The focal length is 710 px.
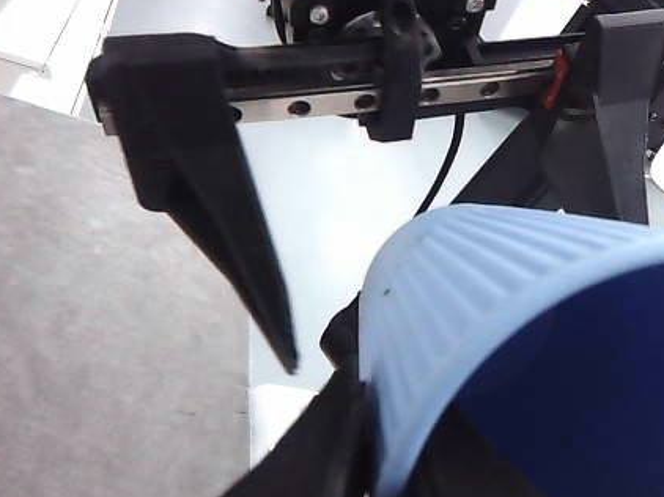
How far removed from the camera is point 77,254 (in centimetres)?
66.6

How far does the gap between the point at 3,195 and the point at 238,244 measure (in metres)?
0.570

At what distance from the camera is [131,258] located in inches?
27.15

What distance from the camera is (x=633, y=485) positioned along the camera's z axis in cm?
15.6

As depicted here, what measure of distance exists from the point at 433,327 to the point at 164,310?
0.581 m

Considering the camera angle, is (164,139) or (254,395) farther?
(254,395)

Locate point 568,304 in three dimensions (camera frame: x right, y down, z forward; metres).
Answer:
(0.060, 0.014, 0.180)

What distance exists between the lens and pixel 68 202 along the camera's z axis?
0.719 m

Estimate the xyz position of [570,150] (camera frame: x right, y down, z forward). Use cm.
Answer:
(8.3, -3.4, 24.3)

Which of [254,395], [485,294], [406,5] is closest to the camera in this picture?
[485,294]

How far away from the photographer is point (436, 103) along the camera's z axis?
0.228m

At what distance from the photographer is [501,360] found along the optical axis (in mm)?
190

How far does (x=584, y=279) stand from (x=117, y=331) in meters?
0.575

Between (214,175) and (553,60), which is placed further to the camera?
(553,60)

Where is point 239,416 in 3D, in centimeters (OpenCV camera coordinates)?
(-7.4, 13.5, 59.6)

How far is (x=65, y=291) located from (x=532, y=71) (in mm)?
496

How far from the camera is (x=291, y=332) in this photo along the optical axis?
199 millimetres

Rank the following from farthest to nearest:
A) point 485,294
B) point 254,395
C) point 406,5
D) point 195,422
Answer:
1. point 254,395
2. point 195,422
3. point 406,5
4. point 485,294

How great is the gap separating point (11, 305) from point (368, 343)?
532mm

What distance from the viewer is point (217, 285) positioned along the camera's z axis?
2.332ft

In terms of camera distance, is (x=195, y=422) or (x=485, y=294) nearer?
(x=485, y=294)

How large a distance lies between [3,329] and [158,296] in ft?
0.436

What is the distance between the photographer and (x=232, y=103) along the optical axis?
0.206 meters
